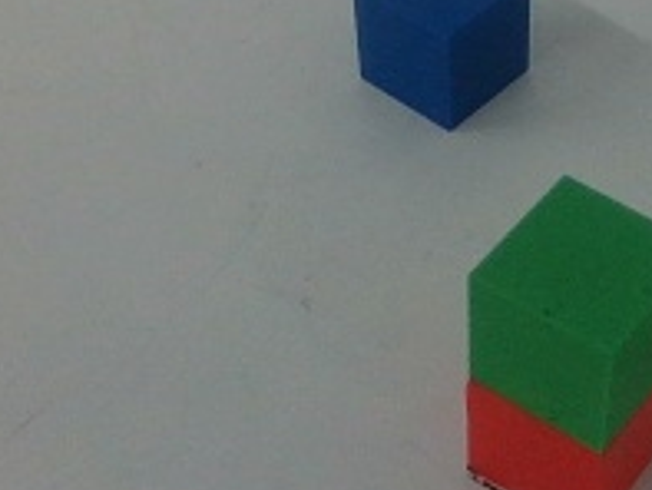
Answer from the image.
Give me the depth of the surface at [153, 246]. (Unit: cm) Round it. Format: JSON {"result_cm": 57}
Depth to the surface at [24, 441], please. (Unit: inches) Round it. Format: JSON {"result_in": 20}
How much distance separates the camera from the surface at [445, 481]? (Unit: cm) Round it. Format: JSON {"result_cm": 50}
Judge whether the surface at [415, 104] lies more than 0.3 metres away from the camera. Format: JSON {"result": true}
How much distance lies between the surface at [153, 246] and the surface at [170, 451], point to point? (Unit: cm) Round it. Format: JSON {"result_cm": 9}
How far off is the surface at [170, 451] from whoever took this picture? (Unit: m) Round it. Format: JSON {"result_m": 0.51}
